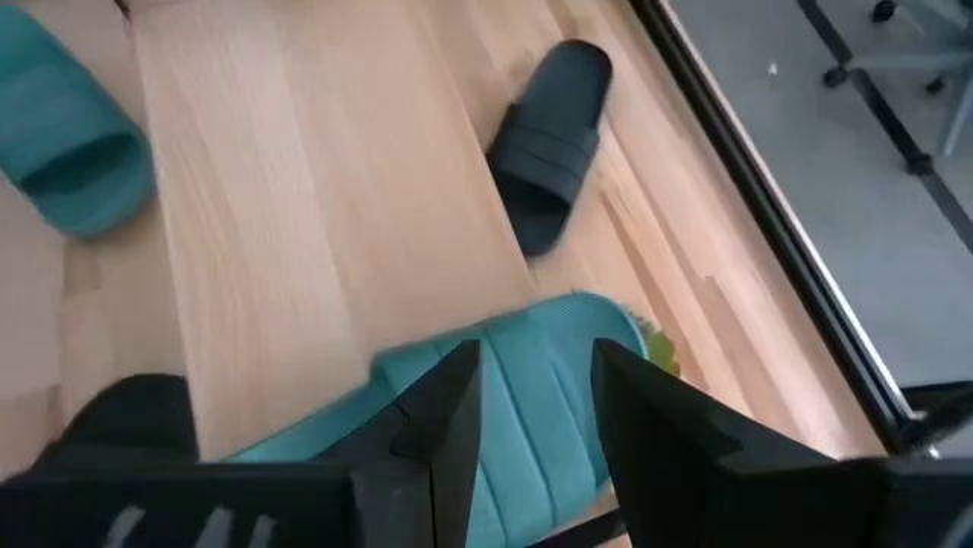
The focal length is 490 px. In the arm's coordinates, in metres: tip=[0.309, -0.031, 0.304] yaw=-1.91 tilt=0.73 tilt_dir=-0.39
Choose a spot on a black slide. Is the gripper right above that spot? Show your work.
Black slide: pixel (541, 151)
Spot straight below the gripper: (508, 411)
Gap right in the image ~ 0.041 m
Gap up in the image ~ 0.236 m
Image right, in the arm's axes = (cos(yaw), sin(yaw)) = (cos(-1.91), sin(-1.91)) = (-0.333, -0.943)
Image up, in the arm's axes = (-sin(yaw), cos(yaw)) = (0.943, -0.333)
Move = gap right * image right + gap up * image up = 0.041 * (-0.333, -0.943) + 0.236 * (0.943, -0.333) = (0.209, -0.117) m
Target = tip + move = (0.309, -0.031) + (0.209, -0.117) = (0.518, -0.148) m
Distance to move = sqrt(0.209**2 + (-0.117)**2) = 0.240 m
Lined up (within 0.02 m)? 0.240 >= 0.02, so no
